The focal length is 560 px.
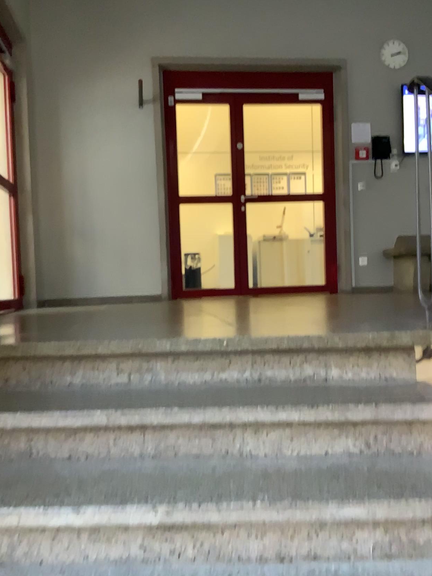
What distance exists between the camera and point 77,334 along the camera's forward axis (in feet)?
7.30

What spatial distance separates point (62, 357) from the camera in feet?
6.80

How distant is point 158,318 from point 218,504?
140cm

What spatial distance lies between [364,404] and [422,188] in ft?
2.64

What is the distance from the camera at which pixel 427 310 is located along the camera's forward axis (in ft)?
6.93

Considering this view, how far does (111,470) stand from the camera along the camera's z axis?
1.59m

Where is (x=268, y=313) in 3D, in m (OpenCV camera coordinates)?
(0.23, 0.12, 2.51)

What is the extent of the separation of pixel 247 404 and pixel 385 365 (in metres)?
0.53

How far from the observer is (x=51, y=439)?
5.73 ft

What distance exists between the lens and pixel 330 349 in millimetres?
2009

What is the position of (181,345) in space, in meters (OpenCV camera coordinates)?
(-0.12, 0.20, 2.00)

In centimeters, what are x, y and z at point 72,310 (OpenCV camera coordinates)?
(-77, 12, 300)

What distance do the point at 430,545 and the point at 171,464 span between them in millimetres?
714

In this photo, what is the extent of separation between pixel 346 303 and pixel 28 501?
1.61 m

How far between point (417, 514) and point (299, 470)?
0.32 meters

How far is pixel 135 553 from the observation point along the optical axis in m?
1.41

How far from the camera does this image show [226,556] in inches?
55.1

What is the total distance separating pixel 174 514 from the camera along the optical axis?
1428 mm

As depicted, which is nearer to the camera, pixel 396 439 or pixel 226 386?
pixel 396 439
